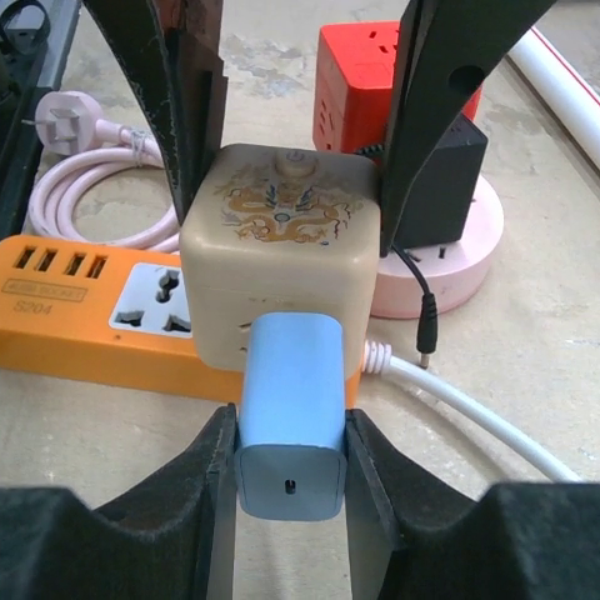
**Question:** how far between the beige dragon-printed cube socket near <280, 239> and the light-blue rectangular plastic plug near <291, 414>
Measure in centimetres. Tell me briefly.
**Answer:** About 5.0cm.

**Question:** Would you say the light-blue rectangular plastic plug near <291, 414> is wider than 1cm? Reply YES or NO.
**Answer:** YES.

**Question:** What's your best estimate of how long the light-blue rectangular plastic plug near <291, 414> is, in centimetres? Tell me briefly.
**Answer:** Approximately 5.4cm.

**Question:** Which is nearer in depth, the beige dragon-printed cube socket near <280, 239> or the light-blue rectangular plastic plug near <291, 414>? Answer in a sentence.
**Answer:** The light-blue rectangular plastic plug is the nearer one.

